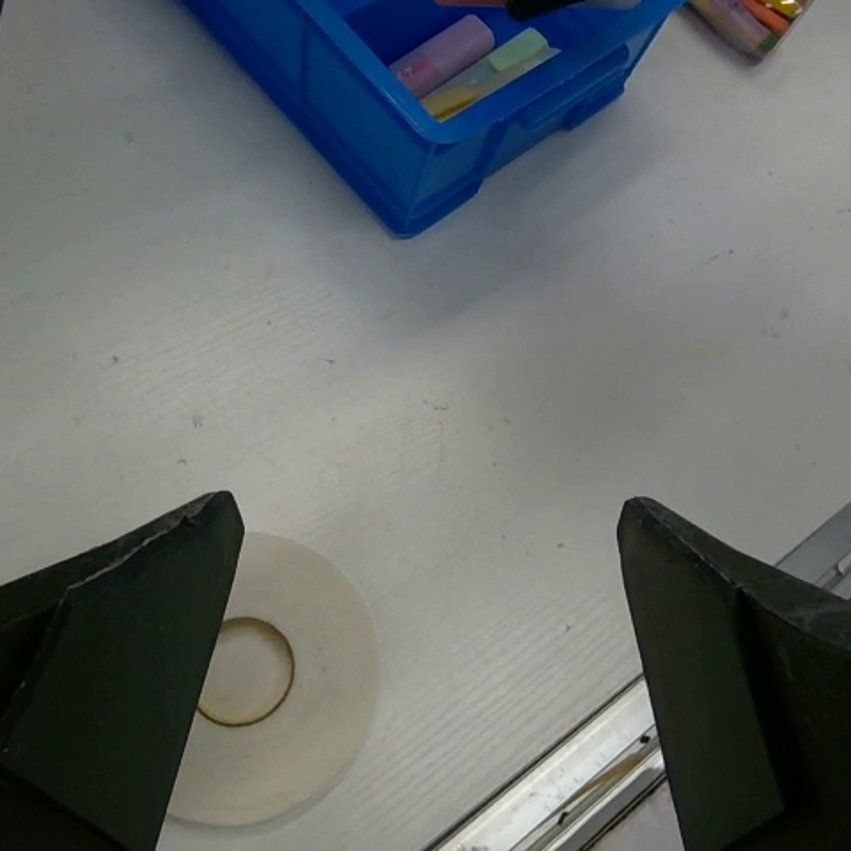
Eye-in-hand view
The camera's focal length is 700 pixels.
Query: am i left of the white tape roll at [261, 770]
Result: no
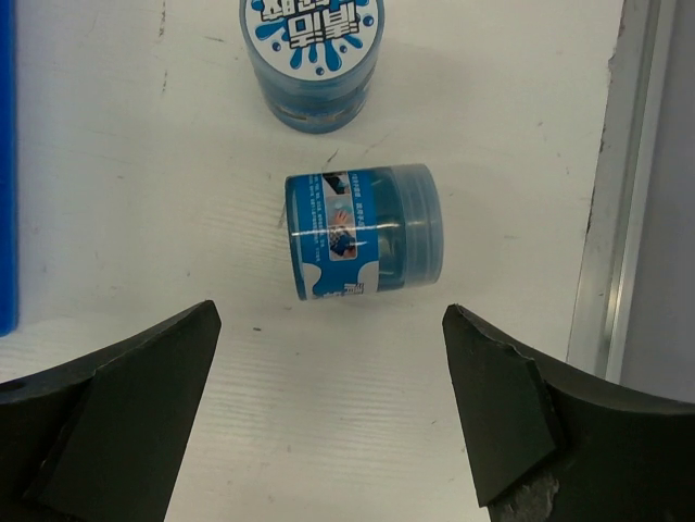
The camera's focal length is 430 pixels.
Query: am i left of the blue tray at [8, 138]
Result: no
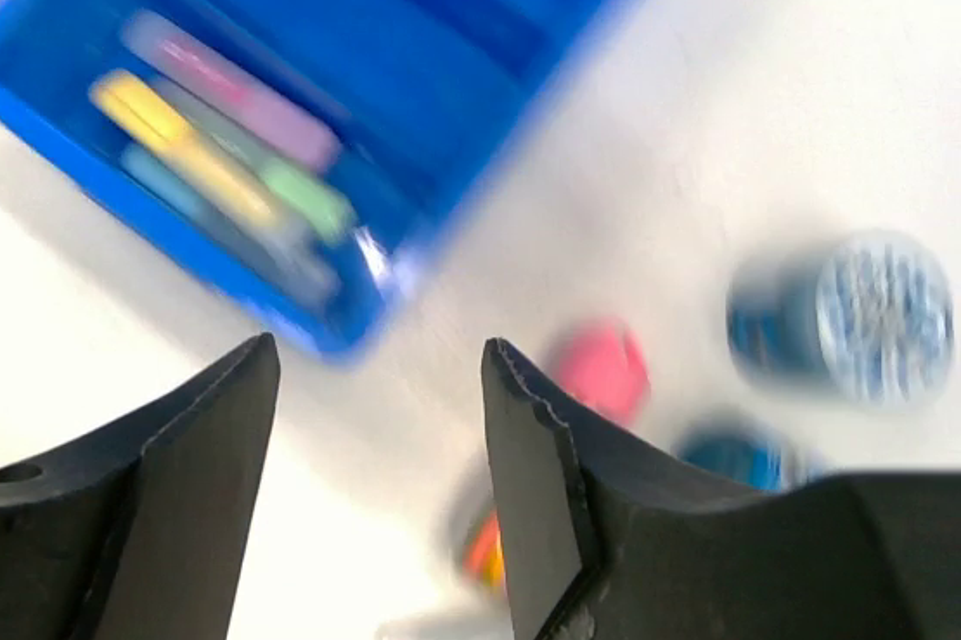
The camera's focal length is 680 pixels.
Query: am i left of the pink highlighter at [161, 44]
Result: no
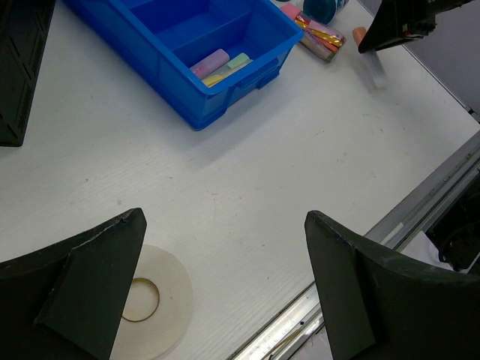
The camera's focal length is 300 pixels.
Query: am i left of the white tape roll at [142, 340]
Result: no
